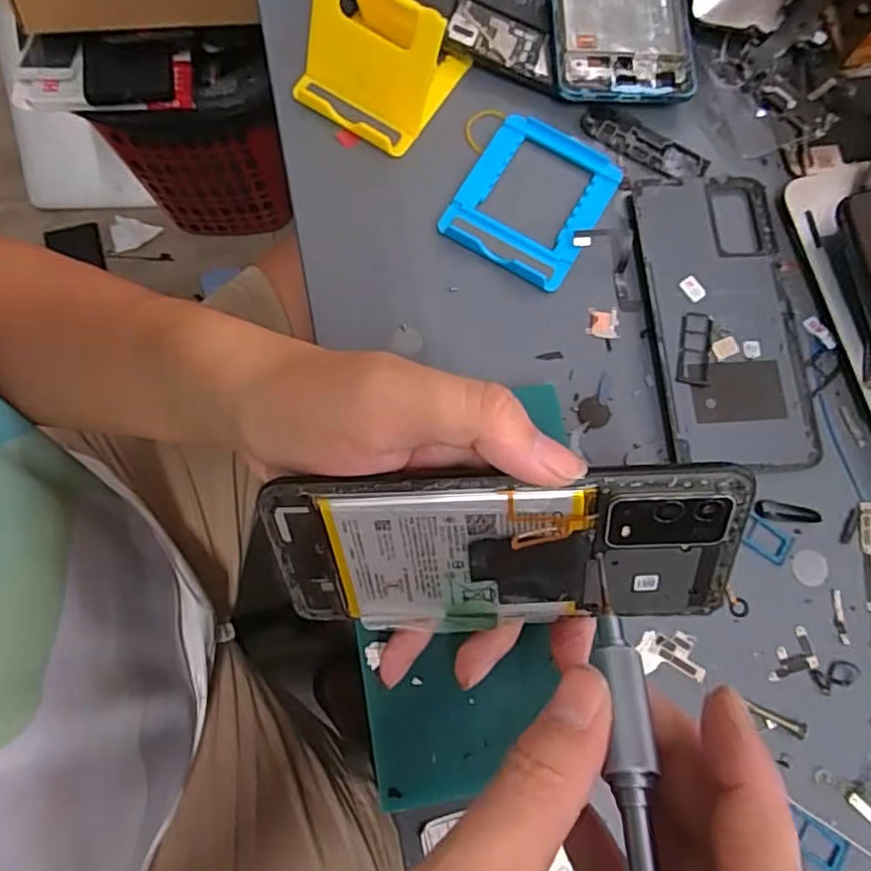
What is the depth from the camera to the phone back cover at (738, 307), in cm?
31.3
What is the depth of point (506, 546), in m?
0.22
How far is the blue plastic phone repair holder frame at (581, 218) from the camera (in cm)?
32.6
